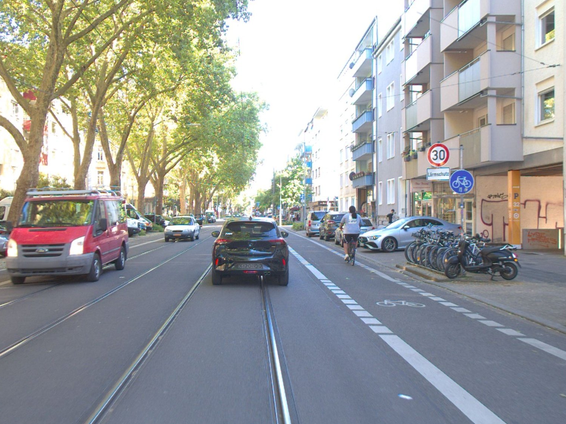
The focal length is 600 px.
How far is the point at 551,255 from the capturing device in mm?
21489

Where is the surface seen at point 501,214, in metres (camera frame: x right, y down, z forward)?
(10.60, 0.13, 29.80)

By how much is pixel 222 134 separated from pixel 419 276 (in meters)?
48.8

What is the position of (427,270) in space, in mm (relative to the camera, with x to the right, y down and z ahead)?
(4024, 1565, 17047)

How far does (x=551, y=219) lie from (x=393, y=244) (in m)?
9.20

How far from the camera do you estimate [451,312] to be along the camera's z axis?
1038cm

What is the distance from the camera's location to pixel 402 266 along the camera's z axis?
19144 mm

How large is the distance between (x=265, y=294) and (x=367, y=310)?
2.43 metres

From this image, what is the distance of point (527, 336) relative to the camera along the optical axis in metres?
8.35

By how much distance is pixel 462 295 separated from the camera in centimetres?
1284

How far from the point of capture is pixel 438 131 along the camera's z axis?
1265 inches

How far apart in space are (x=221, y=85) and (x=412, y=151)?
14205 mm

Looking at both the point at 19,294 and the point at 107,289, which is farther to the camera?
the point at 107,289

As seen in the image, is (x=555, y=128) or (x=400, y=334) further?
(x=555, y=128)

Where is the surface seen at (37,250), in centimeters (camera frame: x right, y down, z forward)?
(-552, 83, 1339)

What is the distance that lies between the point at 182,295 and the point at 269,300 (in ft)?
6.48

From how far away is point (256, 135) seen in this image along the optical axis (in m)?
68.6

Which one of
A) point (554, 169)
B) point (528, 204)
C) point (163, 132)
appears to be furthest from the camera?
point (163, 132)

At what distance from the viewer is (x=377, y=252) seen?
25.8 m

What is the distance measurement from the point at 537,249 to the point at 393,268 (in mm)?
8682

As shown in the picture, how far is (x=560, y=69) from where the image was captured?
2174cm

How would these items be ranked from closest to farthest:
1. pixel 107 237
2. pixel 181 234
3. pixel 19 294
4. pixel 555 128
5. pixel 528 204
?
pixel 19 294
pixel 107 237
pixel 555 128
pixel 528 204
pixel 181 234
